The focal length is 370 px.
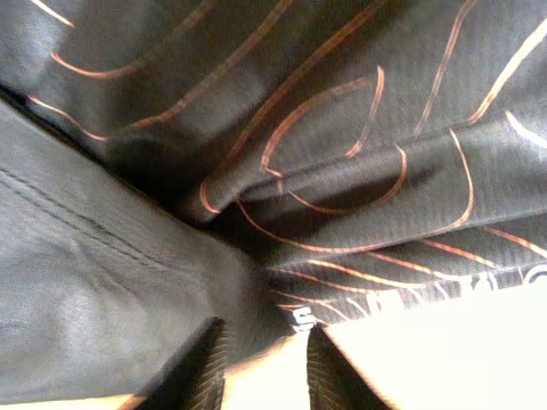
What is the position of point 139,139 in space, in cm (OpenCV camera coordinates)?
(-3.4, -1.7, 9.3)

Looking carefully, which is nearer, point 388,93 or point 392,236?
point 388,93

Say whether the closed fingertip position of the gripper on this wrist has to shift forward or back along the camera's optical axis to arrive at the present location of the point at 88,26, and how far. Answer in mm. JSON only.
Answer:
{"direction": "back", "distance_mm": 19}

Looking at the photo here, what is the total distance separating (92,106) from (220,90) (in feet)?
0.101

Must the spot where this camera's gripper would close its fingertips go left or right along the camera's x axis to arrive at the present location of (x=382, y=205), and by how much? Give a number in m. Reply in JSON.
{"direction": "right", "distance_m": 0.035}

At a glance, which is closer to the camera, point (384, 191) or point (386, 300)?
point (384, 191)

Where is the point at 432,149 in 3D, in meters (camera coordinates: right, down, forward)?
(0.043, -0.015, 0.100)

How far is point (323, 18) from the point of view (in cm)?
7.7

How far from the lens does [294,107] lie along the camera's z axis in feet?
0.285

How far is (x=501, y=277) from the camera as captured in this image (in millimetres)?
131

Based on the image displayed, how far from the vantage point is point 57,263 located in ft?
0.380

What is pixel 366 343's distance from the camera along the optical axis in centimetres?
16.1

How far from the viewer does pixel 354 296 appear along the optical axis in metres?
0.139

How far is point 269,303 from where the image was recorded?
135 mm

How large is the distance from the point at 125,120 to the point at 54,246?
5.1cm

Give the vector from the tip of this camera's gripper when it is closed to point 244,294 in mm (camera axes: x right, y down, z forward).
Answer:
(-8, -4, 31)

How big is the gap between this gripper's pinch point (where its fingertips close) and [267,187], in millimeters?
40

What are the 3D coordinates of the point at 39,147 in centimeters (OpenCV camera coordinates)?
(-6.0, -1.5, 9.4)

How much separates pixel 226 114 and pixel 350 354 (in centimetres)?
12.9

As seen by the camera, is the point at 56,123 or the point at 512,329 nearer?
the point at 56,123

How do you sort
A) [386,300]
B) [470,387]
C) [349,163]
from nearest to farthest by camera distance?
[349,163]
[386,300]
[470,387]

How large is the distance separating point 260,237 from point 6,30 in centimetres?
8.2

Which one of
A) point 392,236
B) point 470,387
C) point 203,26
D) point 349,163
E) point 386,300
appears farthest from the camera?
point 470,387

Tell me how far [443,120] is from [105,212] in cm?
9.4

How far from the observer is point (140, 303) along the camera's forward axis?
0.408 ft

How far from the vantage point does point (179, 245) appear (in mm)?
110
